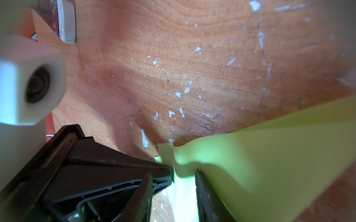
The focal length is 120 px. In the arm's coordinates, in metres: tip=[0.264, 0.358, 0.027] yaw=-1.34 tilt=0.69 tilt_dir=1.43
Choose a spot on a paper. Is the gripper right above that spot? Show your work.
Paper: at (269, 163)
Going straight down, the gripper lands at: (184, 169)
Offset right in the picture: about 0.054 m
Offset up in the picture: about 0.029 m
Picture right, in the arm's axes = (cos(yaw), sin(yaw)) = (cos(-1.34), sin(-1.34)) = (0.229, -0.973)
Picture up, in the arm's axes = (-sin(yaw), cos(yaw)) = (0.973, 0.229)
Move = offset right * picture right + offset up * picture up = 0.054 * (0.229, -0.973) + 0.029 * (0.973, 0.229) = (0.041, -0.046) m
Target = tip + move = (0.264, 0.358) + (0.041, -0.046) = (0.305, 0.312) m
Length of the move = sqrt(0.041^2 + (-0.046)^2) = 0.062 m
Lined up (within 0.02 m)? 0.062 >= 0.02, so no
